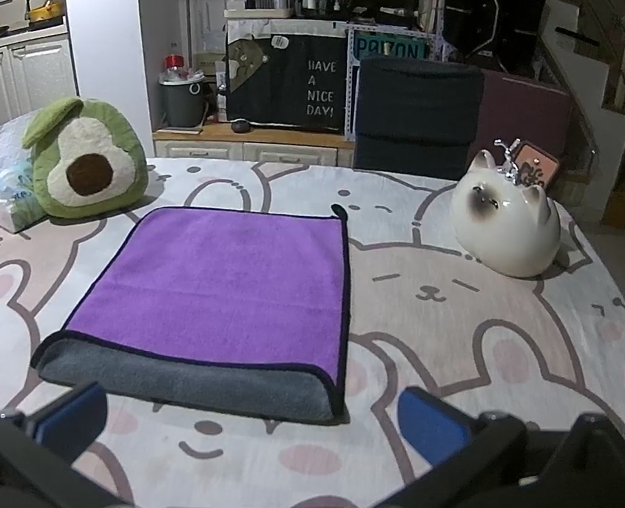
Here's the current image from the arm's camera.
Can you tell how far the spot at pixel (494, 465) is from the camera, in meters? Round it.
0.07

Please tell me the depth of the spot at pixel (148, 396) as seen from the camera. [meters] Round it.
0.37

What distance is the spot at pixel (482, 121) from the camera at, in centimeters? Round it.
184

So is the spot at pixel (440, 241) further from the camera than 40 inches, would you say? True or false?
False.

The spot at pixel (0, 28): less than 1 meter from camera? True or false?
False.

